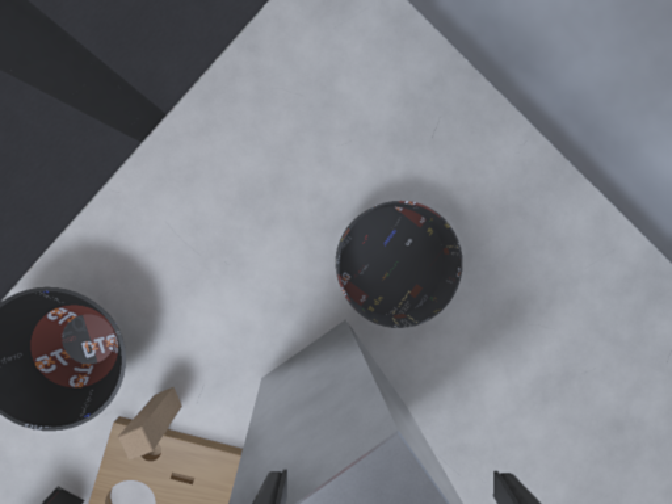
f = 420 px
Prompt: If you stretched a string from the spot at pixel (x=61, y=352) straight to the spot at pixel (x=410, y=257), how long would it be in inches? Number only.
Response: 12.4

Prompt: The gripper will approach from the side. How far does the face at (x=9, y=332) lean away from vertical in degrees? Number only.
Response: 27

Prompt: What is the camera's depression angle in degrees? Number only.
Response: 84

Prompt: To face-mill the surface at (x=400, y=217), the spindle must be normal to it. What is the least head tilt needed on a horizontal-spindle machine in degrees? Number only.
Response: 90

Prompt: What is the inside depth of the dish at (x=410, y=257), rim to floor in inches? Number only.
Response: 1.3

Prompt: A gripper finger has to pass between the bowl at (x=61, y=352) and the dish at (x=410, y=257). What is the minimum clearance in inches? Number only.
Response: 6.6

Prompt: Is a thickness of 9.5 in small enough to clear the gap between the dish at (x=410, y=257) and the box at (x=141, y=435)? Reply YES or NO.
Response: NO

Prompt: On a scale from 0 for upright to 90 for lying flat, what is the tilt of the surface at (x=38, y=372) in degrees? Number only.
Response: 28

